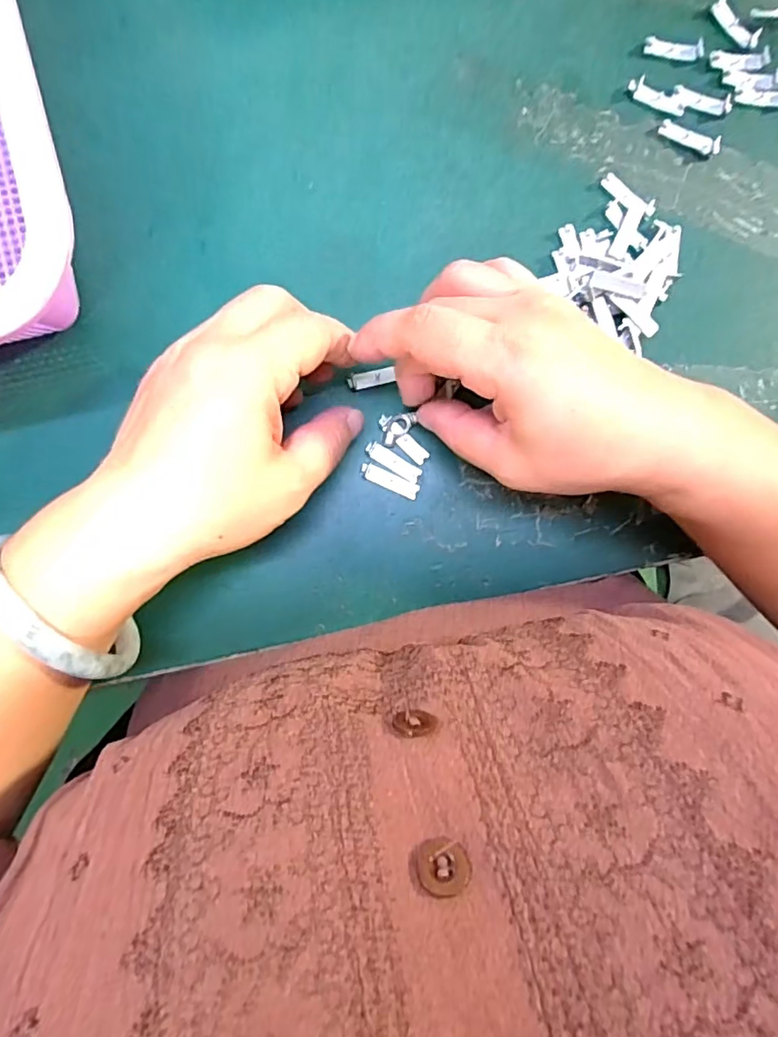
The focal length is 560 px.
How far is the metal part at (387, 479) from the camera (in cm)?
26.6
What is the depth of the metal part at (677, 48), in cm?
27.6
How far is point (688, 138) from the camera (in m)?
0.273
